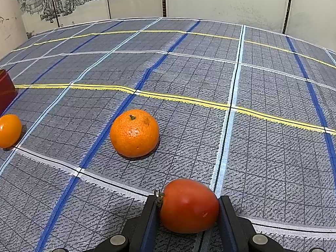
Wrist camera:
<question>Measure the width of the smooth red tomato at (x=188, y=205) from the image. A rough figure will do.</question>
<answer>3 centimetres</answer>
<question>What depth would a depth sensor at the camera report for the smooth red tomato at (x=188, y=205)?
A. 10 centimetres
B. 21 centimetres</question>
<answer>A</answer>
